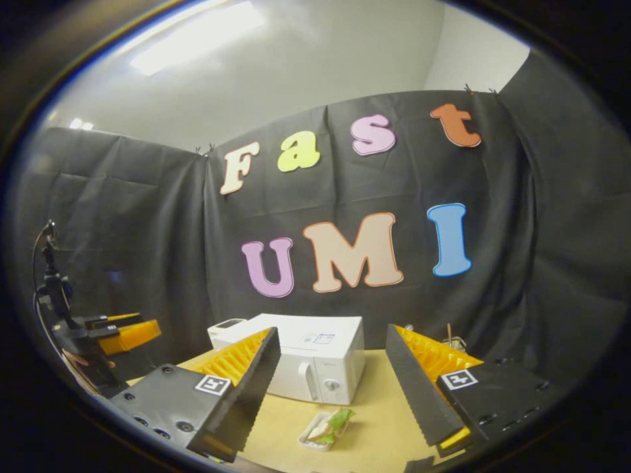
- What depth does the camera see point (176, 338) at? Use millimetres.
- approx. 808mm
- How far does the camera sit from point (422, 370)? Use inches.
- approx. 2.8in
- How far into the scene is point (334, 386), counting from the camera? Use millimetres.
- approx. 408mm
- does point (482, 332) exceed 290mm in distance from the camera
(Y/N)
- Y
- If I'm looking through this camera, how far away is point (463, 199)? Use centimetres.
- approx. 63.9cm
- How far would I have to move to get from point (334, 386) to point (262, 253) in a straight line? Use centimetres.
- approx. 71.1cm
